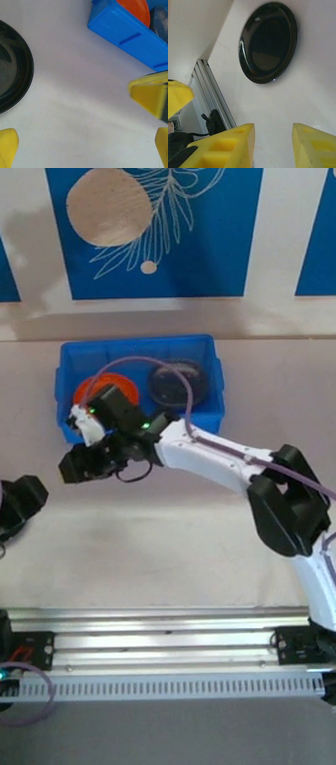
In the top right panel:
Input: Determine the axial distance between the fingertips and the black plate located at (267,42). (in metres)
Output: Approx. 0.205 m.
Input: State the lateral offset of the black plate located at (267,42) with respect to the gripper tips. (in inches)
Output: For the black plate located at (267,42): 0.4 in left.
